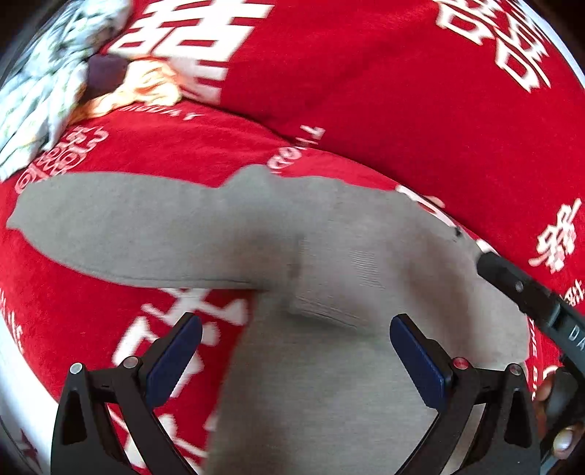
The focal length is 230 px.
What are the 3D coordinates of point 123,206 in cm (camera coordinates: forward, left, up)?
(18.7, 18.2, 4.6)

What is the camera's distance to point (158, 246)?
0.179 metres

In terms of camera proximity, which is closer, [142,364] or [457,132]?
[142,364]

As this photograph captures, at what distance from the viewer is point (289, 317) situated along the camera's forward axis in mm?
163

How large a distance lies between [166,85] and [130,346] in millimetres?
446

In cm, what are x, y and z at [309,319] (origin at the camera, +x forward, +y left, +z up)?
(16.6, -1.1, -5.3)

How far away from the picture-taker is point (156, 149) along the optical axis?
24.5 centimetres

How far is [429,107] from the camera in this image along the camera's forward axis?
9.27 inches

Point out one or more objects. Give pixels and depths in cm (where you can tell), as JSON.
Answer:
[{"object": "orange cloth", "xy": [143, 87], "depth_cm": 28.0}, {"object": "small grey garment", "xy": [292, 263], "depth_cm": 18.9}, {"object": "crumpled white patterned cloth", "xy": [44, 91]}]

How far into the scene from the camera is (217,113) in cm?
34.4

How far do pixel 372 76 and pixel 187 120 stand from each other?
298 millimetres

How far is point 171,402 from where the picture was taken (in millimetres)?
119

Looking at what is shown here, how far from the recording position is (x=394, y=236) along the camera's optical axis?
249 mm

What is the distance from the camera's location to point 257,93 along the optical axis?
298mm

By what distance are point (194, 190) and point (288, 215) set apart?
115mm

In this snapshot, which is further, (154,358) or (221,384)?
(221,384)

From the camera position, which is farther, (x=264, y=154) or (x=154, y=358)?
(x=264, y=154)

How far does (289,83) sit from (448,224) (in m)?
0.350
